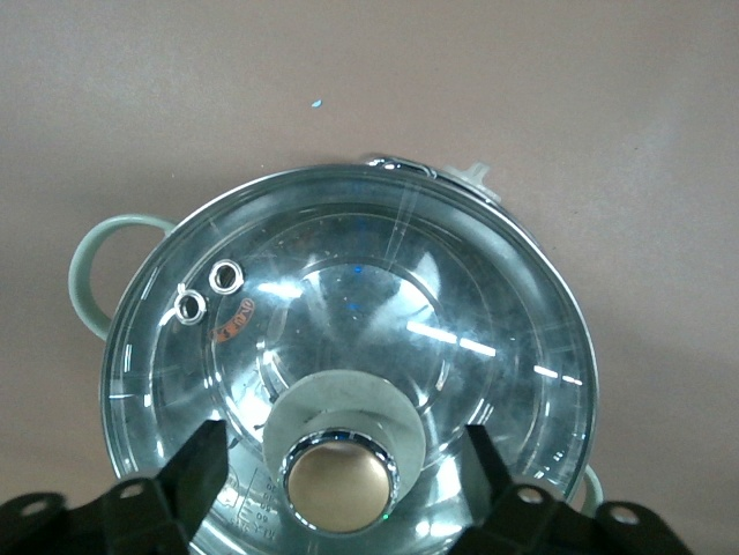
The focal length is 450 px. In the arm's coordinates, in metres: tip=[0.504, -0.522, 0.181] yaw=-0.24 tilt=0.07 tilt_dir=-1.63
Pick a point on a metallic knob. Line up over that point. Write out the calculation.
Metallic knob: at (342, 483)
Going straight down, the gripper lands at: (345, 451)
Offset right in the picture ≈ -0.001 m
Offset up in the picture ≈ -0.008 m
Picture right, in the arm's axes = (cos(yaw), sin(yaw)) = (cos(-0.24), sin(-0.24)) = (0.971, -0.238)
Picture up, in the arm's axes = (-sin(yaw), cos(yaw)) = (0.238, 0.971)
Move = offset right * picture right + offset up * picture up = -0.001 * (0.971, -0.238) + (-0.008) * (0.238, 0.971) = (-0.003, -0.008) m
New position = tip + move = (0.504, -0.522) + (-0.003, -0.008) = (0.501, -0.530) m
Length of the move = sqrt((-0.003)^2 + (-0.008)^2) = 0.009 m
Already lined up (within 0.02 m)? 0.009 < 0.02, so yes
